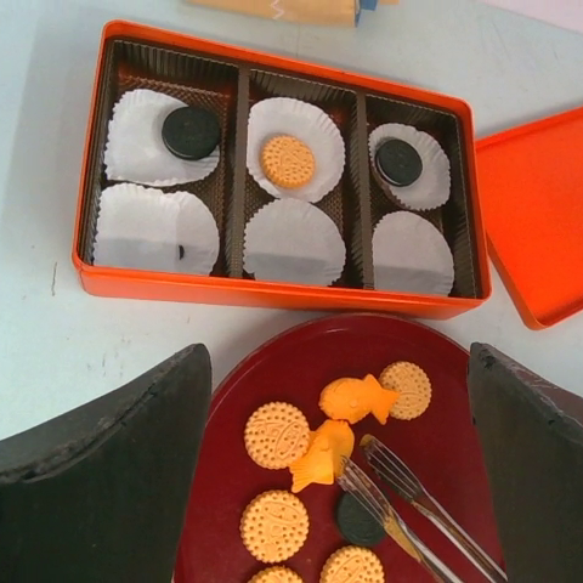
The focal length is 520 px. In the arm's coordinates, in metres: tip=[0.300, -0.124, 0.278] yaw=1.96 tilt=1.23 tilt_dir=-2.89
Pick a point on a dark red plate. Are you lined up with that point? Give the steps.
Dark red plate: at (346, 345)
Where the gripper would land if lowered straight down: (214, 425)
Gap right in the image ≈ 0.102 m
Gap up in the image ≈ 0.067 m
Image right, in the arm's axes = (cos(yaw), sin(yaw)) = (cos(1.96), sin(1.96)) = (-0.379, 0.925)
Image up, in the arm's axes = (-sin(yaw), cos(yaw)) = (-0.925, -0.379)
Move = gap right · image right + gap up · image up = 0.102 · (-0.379, 0.925) + 0.067 · (-0.925, -0.379) = (-0.101, 0.069) m
Target = tip + move = (0.300, -0.124) + (-0.101, 0.069) = (0.199, -0.055) m
Distance to move = √((-0.101)² + 0.069²) = 0.122 m
Lined up (within 0.02 m)? 0.122 ≥ 0.02, so no
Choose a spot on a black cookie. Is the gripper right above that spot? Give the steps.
Black cookie: at (188, 124)
Where the gripper would land if lowered straight down: (214, 425)
Gap right in the image ≈ -0.042 m
Gap up in the image ≈ 0.239 m
Image right, in the arm's axes = (cos(yaw), sin(yaw)) = (cos(1.96), sin(1.96)) = (-0.379, 0.925)
Image up, in the arm's axes = (-sin(yaw), cos(yaw)) = (-0.925, -0.379)
Move = gap right · image right + gap up · image up = -0.042 · (-0.379, 0.925) + 0.239 · (-0.925, -0.379) = (-0.205, -0.129) m
Target = tip + move = (0.300, -0.124) + (-0.205, -0.129) = (0.095, -0.253) m
Distance to move = √((-0.205)² + (-0.129)²) = 0.242 m
Lined up (within 0.02 m)? 0.242 ≥ 0.02, so no
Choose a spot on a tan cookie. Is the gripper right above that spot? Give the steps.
Tan cookie: at (275, 516)
Where the gripper would land if lowered straight down: (214, 425)
Gap right in the image ≈ 0.046 m
Gap up in the image ≈ -0.063 m
Image right, in the arm's axes = (cos(yaw), sin(yaw)) = (cos(1.96), sin(1.96)) = (-0.379, 0.925)
Image up, in the arm's axes = (-sin(yaw), cos(yaw)) = (-0.925, -0.379)
Move = gap right · image right + gap up · image up = 0.046 · (-0.379, 0.925) + (-0.063) · (-0.925, -0.379) = (0.041, 0.066) m
Target = tip + move = (0.300, -0.124) + (0.041, 0.066) = (0.341, -0.058) m
Distance to move = √(0.041² + 0.066²) = 0.078 m
Lined up (within 0.02 m)? 0.078 ≥ 0.02, so no
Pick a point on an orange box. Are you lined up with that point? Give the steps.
Orange box: at (218, 75)
Where the gripper would land if lowered straight down: (214, 425)
Gap right in the image ≈ -0.024 m
Gap up in the image ≈ 0.282 m
Image right, in the arm's axes = (cos(yaw), sin(yaw)) = (cos(1.96), sin(1.96)) = (-0.379, 0.925)
Image up, in the arm's axes = (-sin(yaw), cos(yaw)) = (-0.925, -0.379)
Move = gap right · image right + gap up · image up = -0.024 · (-0.379, 0.925) + 0.282 · (-0.925, -0.379) = (-0.252, -0.129) m
Target = tip + move = (0.300, -0.124) + (-0.252, -0.129) = (0.048, -0.253) m
Distance to move = √((-0.252)² + (-0.129)²) = 0.283 m
Lined up (within 0.02 m)? 0.283 ≥ 0.02, so no
